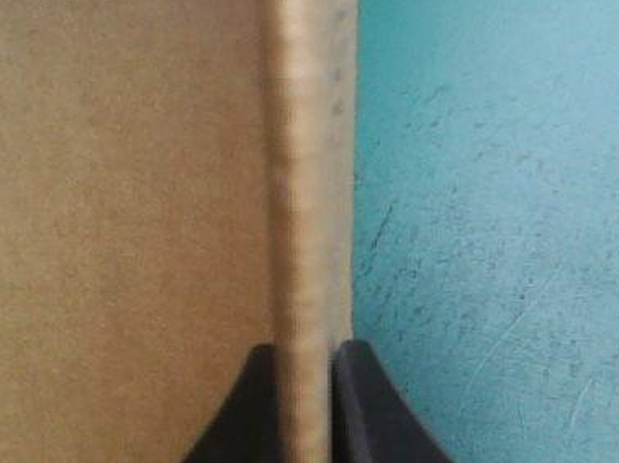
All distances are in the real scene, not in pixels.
range the spot at pixel (588, 400) to the spot at pixel (439, 346) ... 73 millimeters
depth reading for the spot at pixel (541, 365) ... 398 millimeters
the spot at pixel (510, 372) distance to camera ... 400 millimeters
Euclidean the spot at pixel (510, 372)–the spot at pixel (541, 365) ... 15 millimeters
measured depth of the spot at pixel (410, 143) ... 443 millimeters
the spot at pixel (560, 383) → the spot at pixel (410, 143) length ... 146 millimeters
